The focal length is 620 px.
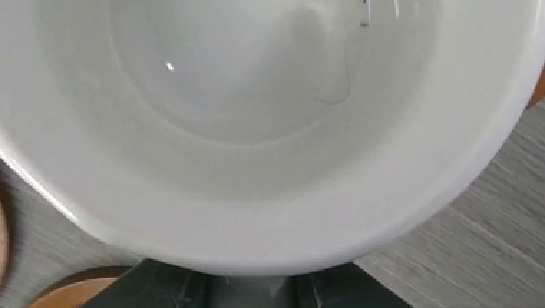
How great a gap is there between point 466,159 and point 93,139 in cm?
5.9

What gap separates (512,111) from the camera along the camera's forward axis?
8.8cm

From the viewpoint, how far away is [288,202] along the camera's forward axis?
0.10 metres

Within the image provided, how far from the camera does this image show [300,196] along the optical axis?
0.338 ft

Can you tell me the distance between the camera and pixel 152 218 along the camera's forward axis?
0.09m

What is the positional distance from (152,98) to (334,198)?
0.151 feet

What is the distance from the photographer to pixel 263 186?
10.9 cm

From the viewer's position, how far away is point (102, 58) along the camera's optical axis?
11.7cm

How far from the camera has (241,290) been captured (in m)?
0.10

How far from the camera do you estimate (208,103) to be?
0.419 feet

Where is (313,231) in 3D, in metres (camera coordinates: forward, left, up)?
(0.095, -0.006, -0.012)

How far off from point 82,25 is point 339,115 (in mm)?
52

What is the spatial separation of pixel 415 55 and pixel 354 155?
0.072ft

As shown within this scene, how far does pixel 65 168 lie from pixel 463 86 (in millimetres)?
62

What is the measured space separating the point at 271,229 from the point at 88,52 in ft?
0.16

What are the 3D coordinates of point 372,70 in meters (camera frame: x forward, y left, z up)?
(0.124, -0.020, 0.017)

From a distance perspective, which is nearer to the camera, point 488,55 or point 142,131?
point 488,55

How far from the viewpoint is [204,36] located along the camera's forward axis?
0.417 ft

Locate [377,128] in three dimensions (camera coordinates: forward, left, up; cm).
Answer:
(11.3, -1.9, 0.5)
